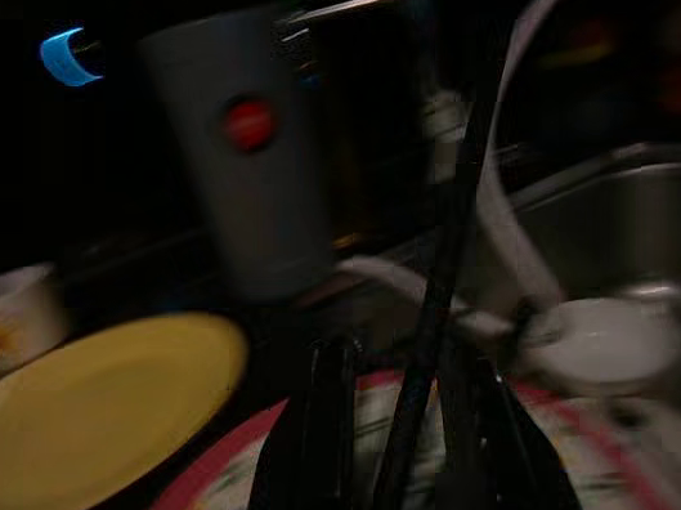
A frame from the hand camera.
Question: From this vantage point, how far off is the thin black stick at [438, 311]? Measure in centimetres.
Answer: 11.3 cm

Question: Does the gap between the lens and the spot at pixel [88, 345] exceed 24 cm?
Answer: yes

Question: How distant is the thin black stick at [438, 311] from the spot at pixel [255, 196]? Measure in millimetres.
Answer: 328 mm

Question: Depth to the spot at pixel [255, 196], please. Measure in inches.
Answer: 16.7 in

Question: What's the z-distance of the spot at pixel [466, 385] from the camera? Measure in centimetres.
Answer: 8.8 cm

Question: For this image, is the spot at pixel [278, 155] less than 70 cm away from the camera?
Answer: yes

